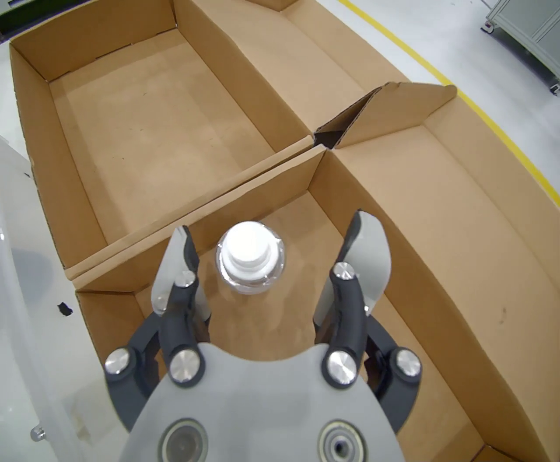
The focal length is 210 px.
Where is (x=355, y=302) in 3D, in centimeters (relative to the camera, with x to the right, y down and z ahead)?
(3.0, 2.9, 7.5)

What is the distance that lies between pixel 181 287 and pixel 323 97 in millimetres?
229

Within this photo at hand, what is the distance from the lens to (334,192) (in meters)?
0.196

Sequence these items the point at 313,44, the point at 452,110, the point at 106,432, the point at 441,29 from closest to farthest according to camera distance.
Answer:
the point at 106,432, the point at 452,110, the point at 313,44, the point at 441,29

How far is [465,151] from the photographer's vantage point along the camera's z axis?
0.260m

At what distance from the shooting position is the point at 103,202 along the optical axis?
216 millimetres

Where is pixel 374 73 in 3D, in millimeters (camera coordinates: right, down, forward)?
(161, -235, 310)

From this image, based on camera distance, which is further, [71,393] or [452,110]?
[452,110]

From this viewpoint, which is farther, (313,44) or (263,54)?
(313,44)

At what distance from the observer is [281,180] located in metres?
0.176

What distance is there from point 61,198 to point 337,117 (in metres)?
0.246

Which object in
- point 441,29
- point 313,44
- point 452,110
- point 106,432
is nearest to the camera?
point 106,432

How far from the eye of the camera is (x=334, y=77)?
285mm

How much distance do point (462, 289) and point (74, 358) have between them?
33.5 cm

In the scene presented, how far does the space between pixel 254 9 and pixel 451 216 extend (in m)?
0.394

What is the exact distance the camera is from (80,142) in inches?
9.33

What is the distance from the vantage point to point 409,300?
0.590ft

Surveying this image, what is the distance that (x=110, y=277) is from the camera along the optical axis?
0.145 meters

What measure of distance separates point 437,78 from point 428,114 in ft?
5.310

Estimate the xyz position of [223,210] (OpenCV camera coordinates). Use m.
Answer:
(-0.038, -0.010, 0.163)

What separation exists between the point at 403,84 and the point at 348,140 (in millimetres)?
63

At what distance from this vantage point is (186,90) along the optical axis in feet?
0.872

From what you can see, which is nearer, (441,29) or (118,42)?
(118,42)
